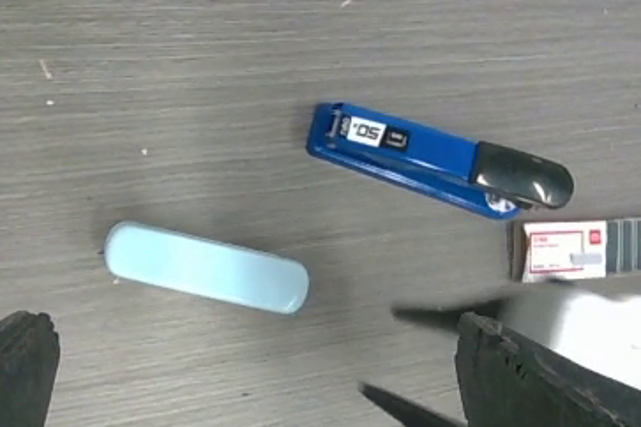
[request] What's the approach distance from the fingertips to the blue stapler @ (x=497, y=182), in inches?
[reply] 7.4 in
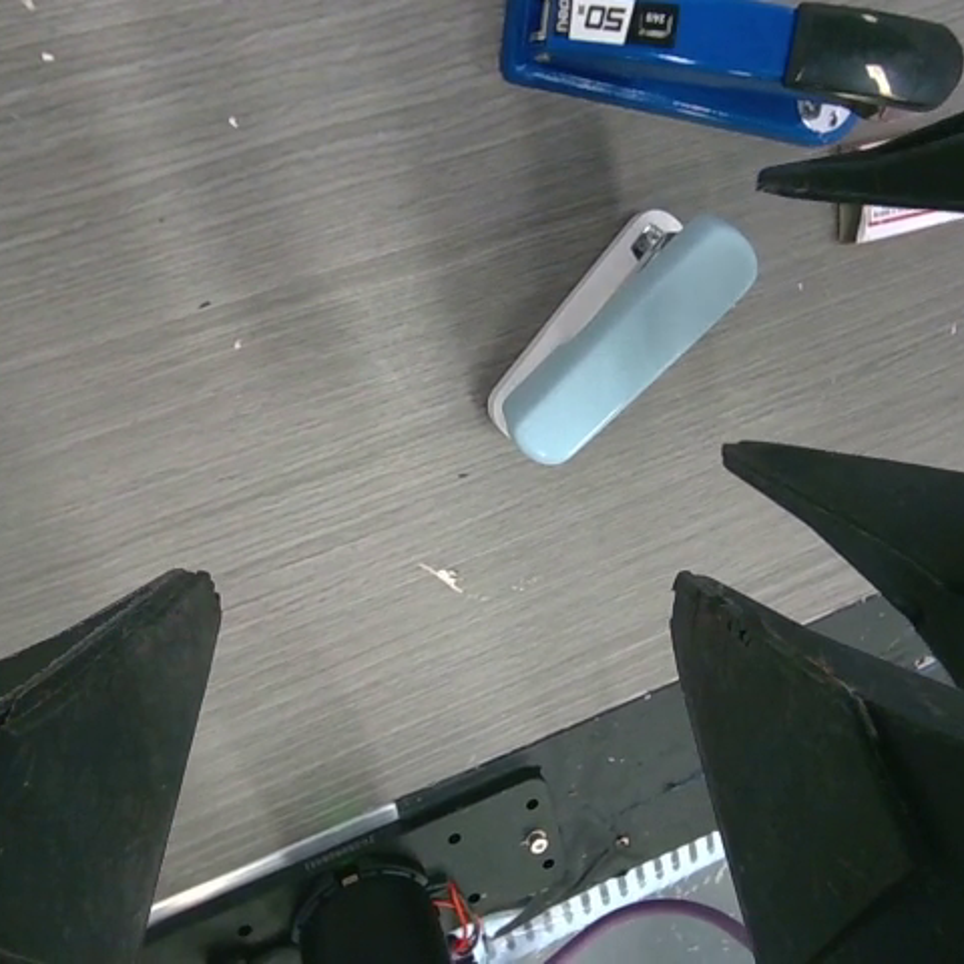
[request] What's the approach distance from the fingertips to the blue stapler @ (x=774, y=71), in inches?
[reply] 7.3 in
